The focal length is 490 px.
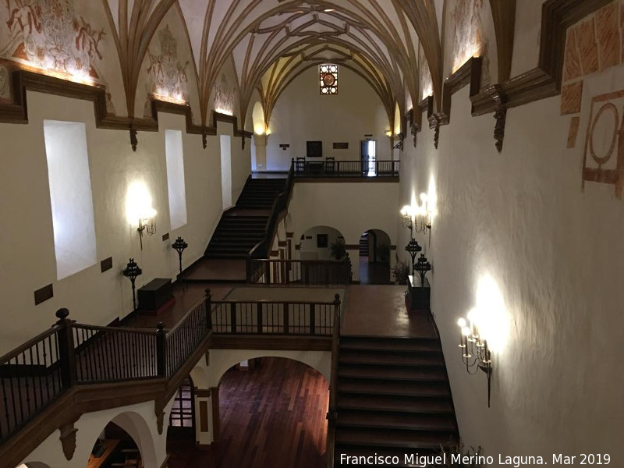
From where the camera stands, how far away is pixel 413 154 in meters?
15.8

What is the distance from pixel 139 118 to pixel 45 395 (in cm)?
682

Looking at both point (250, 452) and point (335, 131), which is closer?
point (250, 452)

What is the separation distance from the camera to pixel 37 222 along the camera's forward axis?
305 inches

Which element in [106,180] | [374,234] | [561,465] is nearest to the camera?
[561,465]

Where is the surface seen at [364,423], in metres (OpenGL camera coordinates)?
(0.95, -3.42, -8.89)

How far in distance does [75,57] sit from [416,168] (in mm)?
9727

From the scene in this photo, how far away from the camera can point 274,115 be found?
2833 cm

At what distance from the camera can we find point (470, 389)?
290 inches

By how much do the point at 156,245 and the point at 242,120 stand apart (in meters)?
9.52

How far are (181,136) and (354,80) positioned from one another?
53.3 ft

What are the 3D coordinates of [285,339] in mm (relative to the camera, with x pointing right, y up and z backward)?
(-594, -2332, -10836)

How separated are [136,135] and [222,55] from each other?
5448mm

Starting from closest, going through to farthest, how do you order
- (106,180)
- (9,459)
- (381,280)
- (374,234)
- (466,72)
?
(9,459)
(466,72)
(106,180)
(381,280)
(374,234)

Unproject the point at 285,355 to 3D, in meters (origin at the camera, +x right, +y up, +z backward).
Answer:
(-0.61, -2.74, -11.08)

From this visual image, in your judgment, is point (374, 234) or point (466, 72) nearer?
point (466, 72)

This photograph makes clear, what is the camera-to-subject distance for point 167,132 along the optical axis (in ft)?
45.6

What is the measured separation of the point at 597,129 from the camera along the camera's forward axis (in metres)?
3.41

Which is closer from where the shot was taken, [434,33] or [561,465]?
[561,465]

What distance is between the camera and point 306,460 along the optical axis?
10945mm

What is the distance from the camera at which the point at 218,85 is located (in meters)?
17.3

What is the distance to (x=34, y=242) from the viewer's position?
7.66 meters

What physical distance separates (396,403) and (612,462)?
20.9 ft
